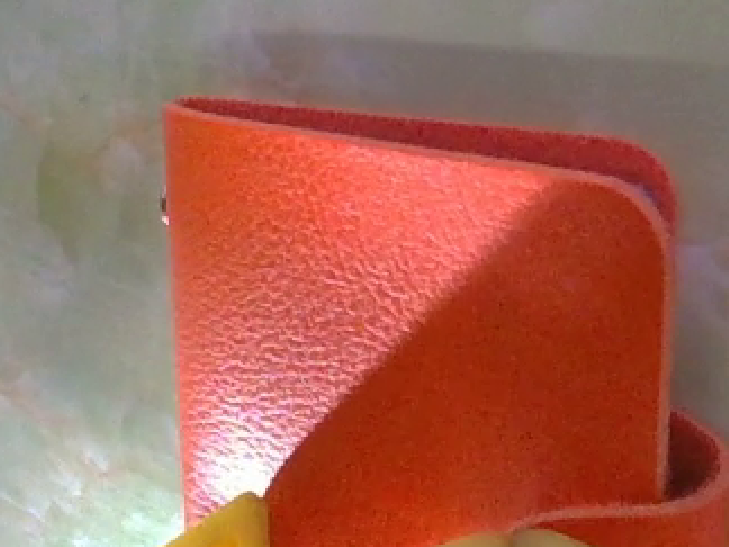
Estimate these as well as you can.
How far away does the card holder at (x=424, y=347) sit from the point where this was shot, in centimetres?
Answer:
10.1
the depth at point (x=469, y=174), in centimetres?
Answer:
9.2
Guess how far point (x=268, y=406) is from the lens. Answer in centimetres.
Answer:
11.9
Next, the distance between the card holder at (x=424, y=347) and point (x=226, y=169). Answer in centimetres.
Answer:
3.5
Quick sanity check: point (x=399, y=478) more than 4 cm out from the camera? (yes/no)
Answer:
Yes
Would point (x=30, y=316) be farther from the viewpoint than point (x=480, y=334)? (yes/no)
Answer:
Yes
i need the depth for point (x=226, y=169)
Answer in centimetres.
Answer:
11.3
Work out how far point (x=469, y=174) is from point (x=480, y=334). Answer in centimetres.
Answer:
1.8
